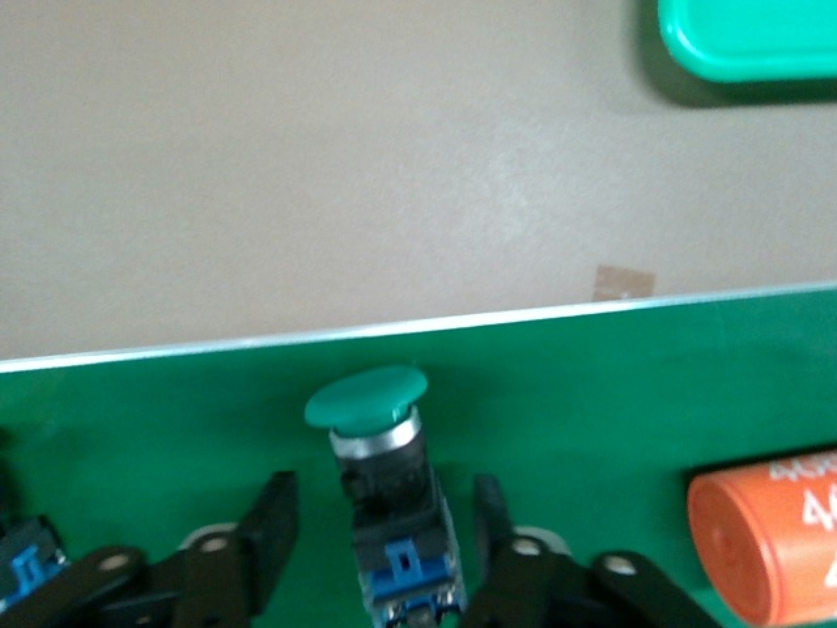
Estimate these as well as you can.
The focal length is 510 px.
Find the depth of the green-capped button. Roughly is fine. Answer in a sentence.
The depth is 0.15 m.
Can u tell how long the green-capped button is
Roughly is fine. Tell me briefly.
Roughly 0.04 m at its longest.
